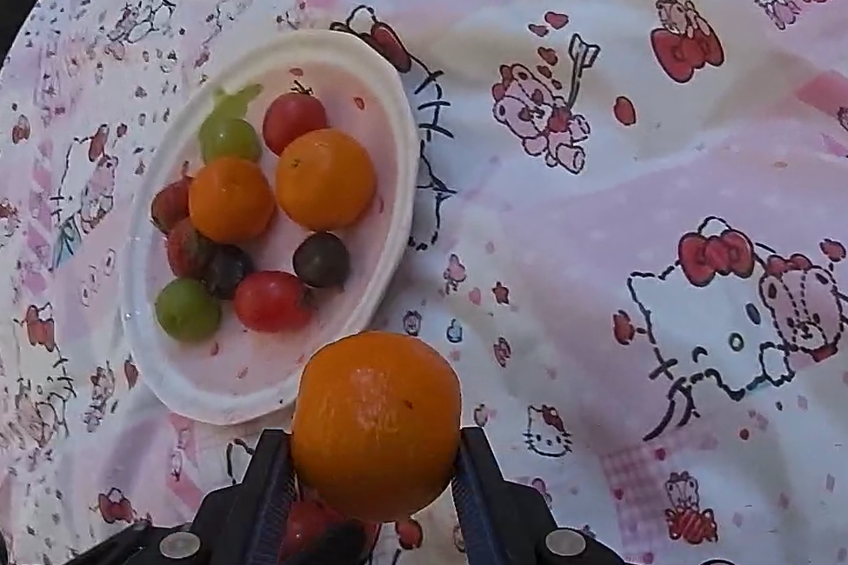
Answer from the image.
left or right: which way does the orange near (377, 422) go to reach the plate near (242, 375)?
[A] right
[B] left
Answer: [B]
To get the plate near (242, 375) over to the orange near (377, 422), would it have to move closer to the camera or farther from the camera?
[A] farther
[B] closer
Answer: [B]
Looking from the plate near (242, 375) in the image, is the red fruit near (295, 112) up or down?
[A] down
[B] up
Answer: [B]
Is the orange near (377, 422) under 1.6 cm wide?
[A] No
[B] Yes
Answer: [A]
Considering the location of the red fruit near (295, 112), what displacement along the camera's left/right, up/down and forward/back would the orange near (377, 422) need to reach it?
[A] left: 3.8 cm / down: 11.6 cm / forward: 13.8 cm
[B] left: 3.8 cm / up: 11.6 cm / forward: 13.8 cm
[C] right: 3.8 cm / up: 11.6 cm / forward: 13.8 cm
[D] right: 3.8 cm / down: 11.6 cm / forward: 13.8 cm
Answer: [B]
